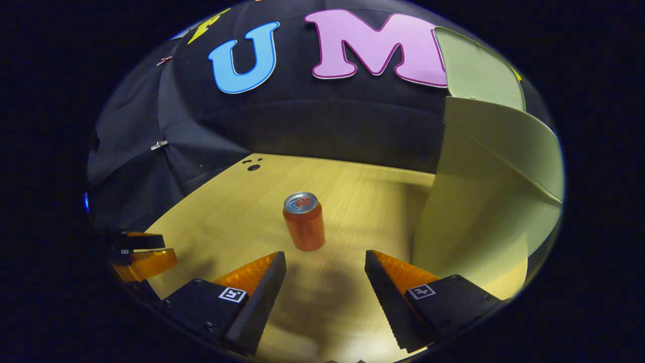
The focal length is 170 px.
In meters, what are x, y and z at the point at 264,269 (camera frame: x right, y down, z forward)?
(-0.046, 0.074, 0.108)

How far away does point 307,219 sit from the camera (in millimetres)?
238

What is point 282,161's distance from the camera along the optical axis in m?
0.66

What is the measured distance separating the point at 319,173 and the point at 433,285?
0.50 meters

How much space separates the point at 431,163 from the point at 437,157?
0.111 feet

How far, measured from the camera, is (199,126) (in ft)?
1.83

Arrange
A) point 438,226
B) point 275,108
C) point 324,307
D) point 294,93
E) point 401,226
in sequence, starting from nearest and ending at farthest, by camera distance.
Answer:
1. point 438,226
2. point 324,307
3. point 401,226
4. point 294,93
5. point 275,108

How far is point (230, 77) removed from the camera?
1.160 ft

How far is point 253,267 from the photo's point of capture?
0.11 meters

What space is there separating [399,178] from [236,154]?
73.6 cm

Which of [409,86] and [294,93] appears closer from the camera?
[409,86]

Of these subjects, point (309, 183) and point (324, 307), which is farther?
point (309, 183)

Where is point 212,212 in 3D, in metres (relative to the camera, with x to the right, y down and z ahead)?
(-0.323, 0.086, 0.396)

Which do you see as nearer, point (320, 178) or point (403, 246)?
point (403, 246)

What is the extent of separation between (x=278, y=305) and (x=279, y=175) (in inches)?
18.07

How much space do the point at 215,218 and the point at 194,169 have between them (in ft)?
1.72

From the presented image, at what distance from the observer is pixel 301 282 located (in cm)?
22.9

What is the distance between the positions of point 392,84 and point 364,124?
0.16 m

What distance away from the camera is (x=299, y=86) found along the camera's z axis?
38.1 cm

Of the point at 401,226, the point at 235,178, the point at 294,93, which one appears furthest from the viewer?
the point at 235,178

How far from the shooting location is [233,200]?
0.44 m

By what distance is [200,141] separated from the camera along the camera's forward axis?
0.60 meters

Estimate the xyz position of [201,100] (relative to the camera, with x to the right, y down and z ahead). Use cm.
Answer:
(-48.8, -39.7, 42.0)
